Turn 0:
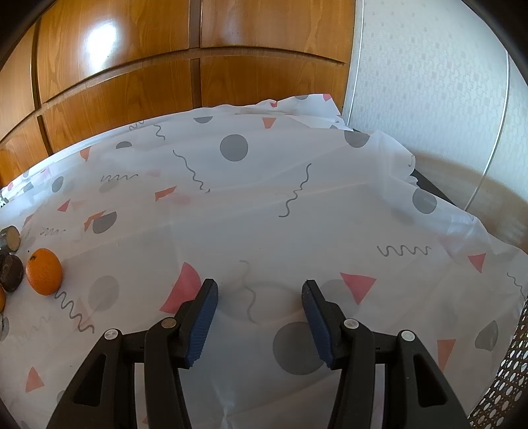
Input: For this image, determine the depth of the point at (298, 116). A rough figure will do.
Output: 31 centimeters
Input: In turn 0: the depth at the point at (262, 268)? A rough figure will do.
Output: 14 centimeters
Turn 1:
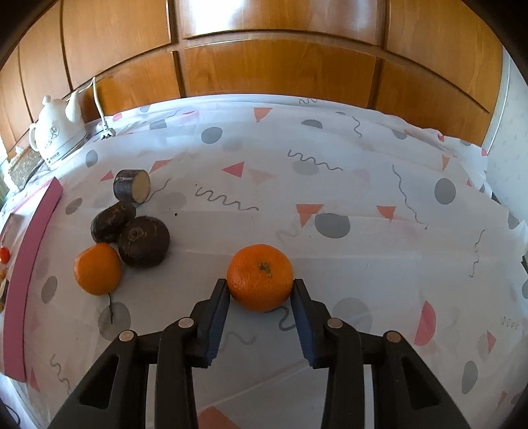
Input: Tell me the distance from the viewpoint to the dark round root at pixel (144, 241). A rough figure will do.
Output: 13 centimeters
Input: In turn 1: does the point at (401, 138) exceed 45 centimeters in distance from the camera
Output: No
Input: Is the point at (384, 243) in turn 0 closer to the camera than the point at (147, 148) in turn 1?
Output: Yes
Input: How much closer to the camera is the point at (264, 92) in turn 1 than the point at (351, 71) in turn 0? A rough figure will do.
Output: 6 centimeters
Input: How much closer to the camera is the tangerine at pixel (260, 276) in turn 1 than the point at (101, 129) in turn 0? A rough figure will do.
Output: 19 centimeters
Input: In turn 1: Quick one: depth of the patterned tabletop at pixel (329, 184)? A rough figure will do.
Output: 20 centimeters
